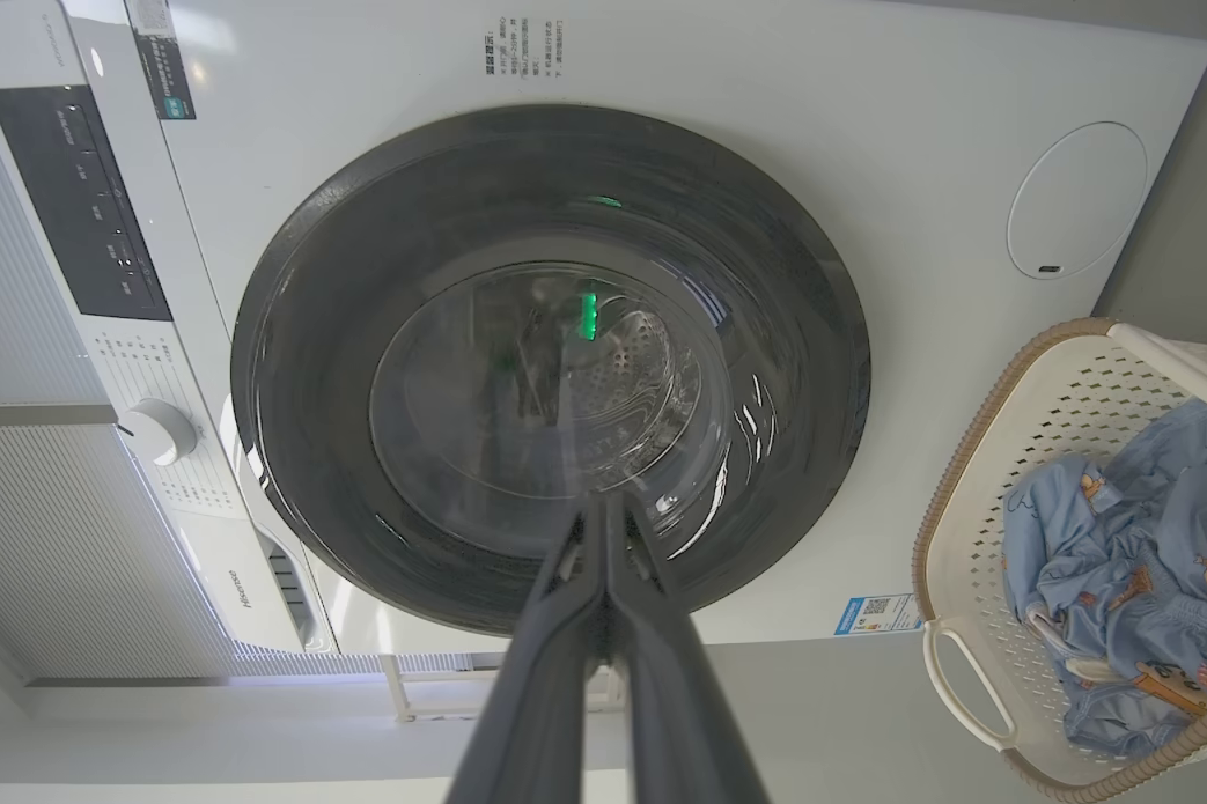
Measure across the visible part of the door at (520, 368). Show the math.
True span ≈ 41.5 cm
Endpoints: (237, 404), (865, 325)
Span in the image = √((865 - 237)² + (404 - 325)²) = 633 px
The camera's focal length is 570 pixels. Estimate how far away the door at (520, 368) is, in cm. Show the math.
Depth = focal length × true span / span in the image = 570 × 41.5 / 633 = 37.4 cm
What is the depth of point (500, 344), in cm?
42.9
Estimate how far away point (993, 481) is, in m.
0.417
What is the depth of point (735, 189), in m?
0.306
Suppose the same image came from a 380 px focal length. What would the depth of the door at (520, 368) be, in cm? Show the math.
Depth = focal length × true span / span in the image = 380 × 41.5 / 633 = 24.9 cm
